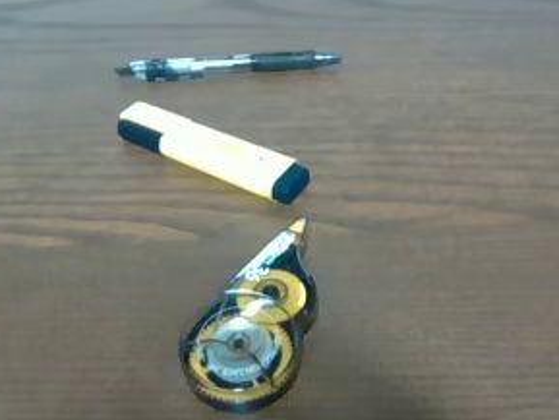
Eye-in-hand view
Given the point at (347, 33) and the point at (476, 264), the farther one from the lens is the point at (347, 33).
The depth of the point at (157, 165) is 347 mm.
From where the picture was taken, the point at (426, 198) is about 314 mm away.
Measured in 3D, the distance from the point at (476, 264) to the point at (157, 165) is 176 mm.
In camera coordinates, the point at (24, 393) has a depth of 247 mm.
